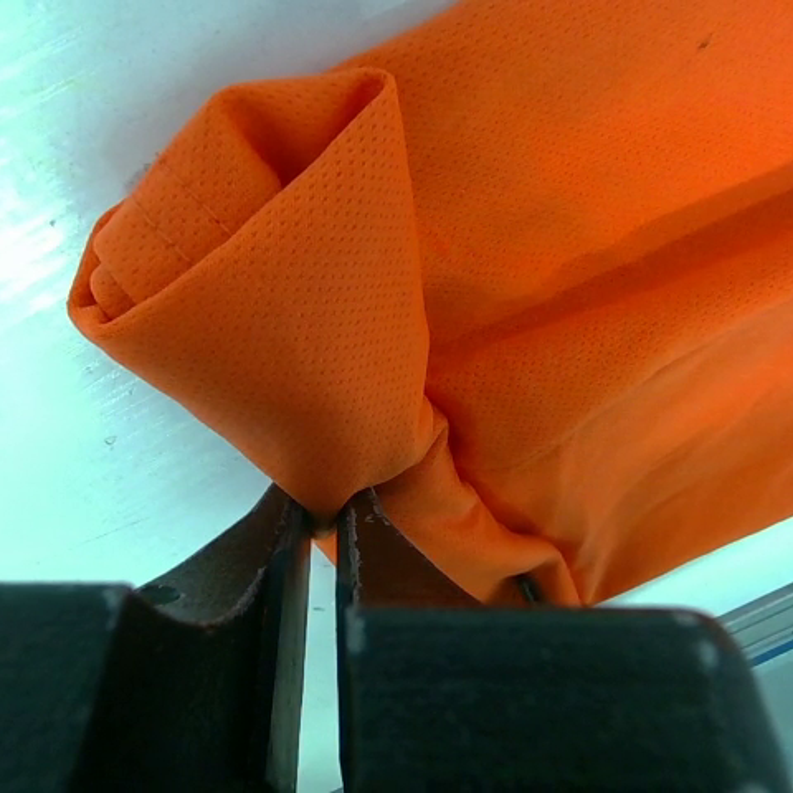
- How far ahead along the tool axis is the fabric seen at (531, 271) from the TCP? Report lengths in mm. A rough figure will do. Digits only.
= 30
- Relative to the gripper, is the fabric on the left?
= no
